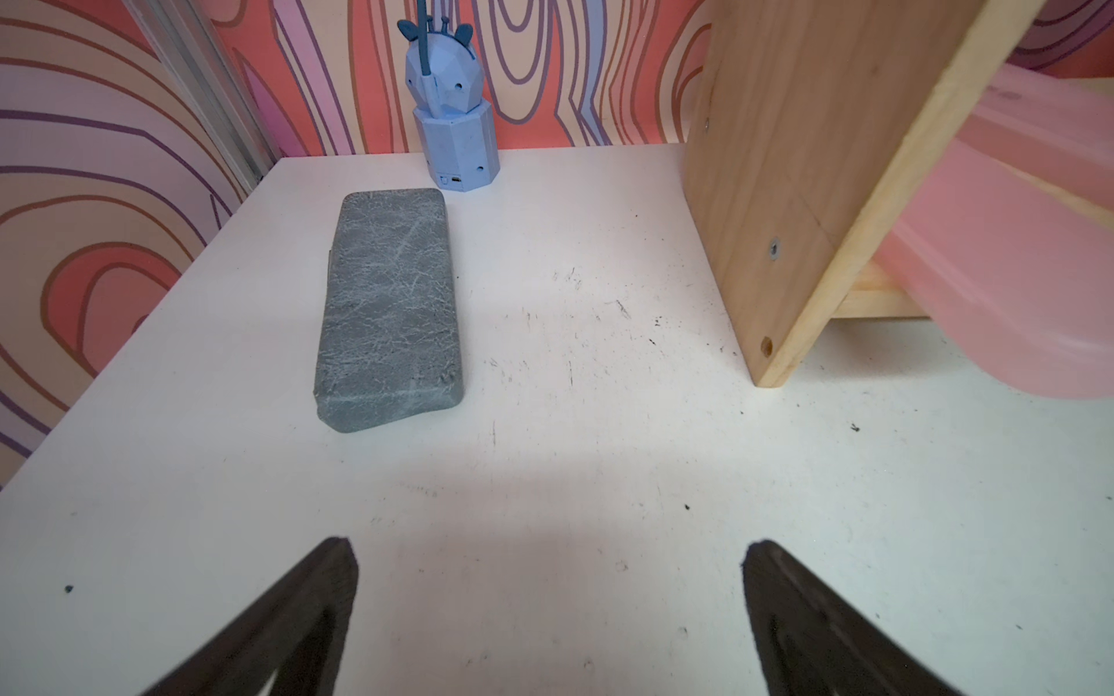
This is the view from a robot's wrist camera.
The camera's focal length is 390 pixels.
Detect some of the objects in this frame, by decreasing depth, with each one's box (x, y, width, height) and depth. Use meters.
- blue giraffe figurine: [397, 0, 103, 191]; 0.278 m
- gray rectangular block: [314, 188, 150, 245]; 0.191 m
- wooden storage rack: [683, 0, 361, 387]; 0.147 m

